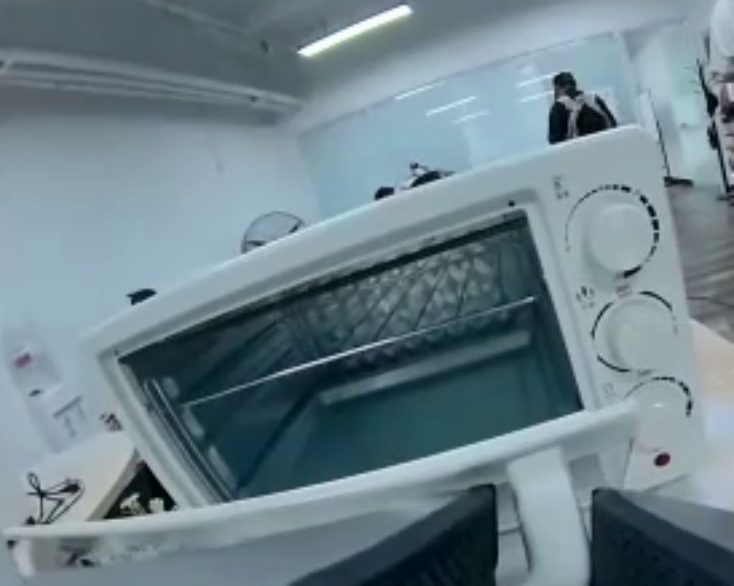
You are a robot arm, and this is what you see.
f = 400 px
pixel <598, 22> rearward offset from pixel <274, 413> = 10.6 feet.
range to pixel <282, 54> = 17.2 feet.
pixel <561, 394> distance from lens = 0.9 feet.
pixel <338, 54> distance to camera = 17.0 feet.
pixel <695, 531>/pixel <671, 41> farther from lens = Pixel <671, 41>.
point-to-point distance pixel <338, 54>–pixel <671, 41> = 13.9 feet.
